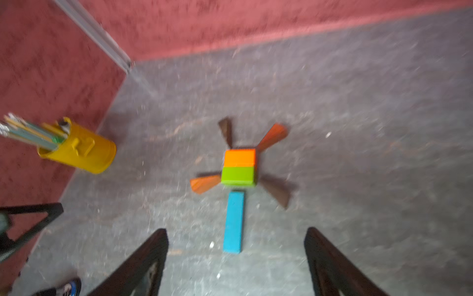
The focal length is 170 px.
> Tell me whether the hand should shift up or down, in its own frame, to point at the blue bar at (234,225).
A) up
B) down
B) down
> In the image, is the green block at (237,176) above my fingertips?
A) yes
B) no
A) yes
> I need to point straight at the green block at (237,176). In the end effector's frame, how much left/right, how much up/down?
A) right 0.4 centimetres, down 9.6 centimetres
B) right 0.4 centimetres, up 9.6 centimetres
A) right 0.4 centimetres, down 9.6 centimetres
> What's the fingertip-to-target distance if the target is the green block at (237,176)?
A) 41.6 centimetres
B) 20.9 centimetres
B) 20.9 centimetres
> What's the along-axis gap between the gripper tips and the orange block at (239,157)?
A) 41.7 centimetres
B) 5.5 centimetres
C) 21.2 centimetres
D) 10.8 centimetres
C) 21.2 centimetres
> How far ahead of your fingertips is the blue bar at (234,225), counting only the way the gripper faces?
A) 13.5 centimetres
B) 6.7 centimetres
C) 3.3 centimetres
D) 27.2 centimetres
A) 13.5 centimetres
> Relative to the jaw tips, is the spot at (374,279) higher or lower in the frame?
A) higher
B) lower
B) lower
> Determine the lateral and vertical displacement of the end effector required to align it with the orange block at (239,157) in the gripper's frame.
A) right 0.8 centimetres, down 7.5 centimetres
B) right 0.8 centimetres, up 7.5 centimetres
A) right 0.8 centimetres, down 7.5 centimetres
